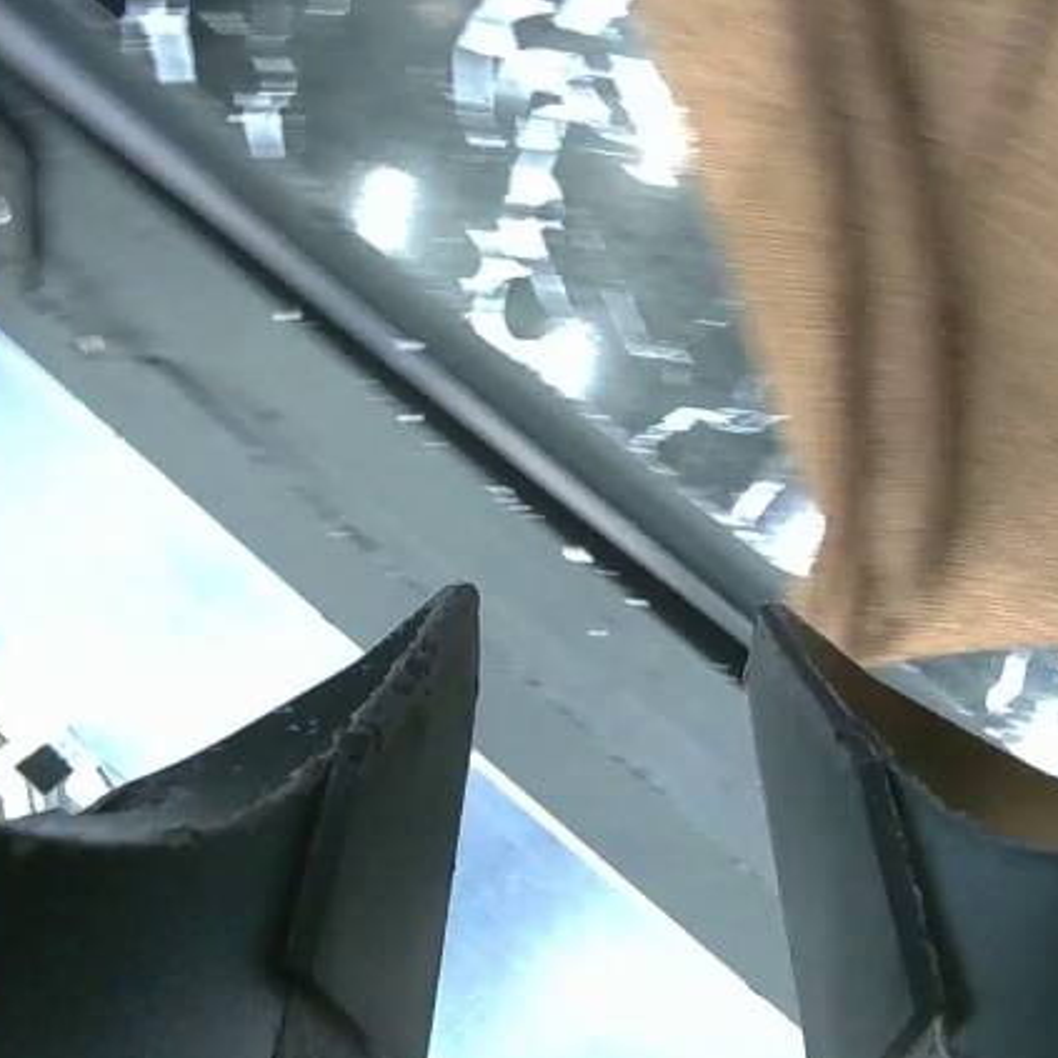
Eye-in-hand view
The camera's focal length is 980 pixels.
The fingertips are 8.6cm off the table.
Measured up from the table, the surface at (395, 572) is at 0.0cm.
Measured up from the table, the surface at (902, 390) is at 2.2cm.
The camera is 18.1cm above the table.
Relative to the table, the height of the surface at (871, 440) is 2.4cm.
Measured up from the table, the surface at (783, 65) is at 2.7cm.
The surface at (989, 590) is 2.3cm above the table.
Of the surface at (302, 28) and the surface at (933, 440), the surface at (933, 440) is higher.
